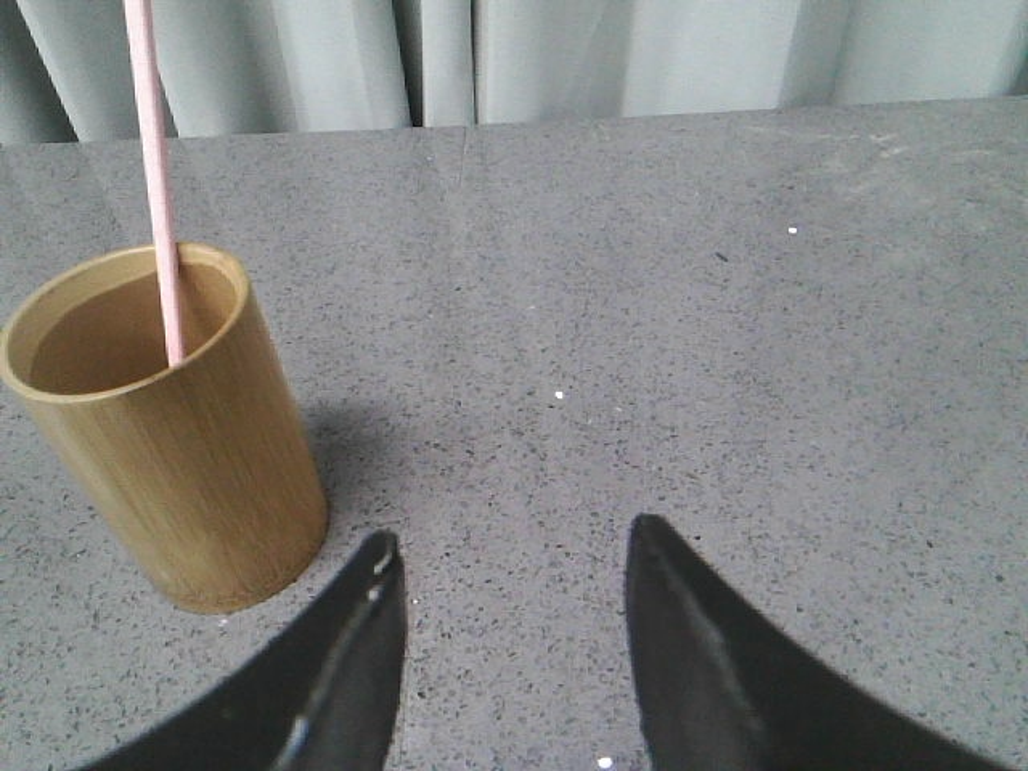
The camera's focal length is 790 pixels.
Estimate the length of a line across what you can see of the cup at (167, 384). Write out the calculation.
Real size ≈ 14.4 cm
Opposite edges: (82, 266), (301, 569)
Size in pixels = √((301 − 82)² + (569 − 266)²) = 374 px
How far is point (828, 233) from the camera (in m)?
0.494
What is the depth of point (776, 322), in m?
0.437
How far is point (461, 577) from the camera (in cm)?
33.1
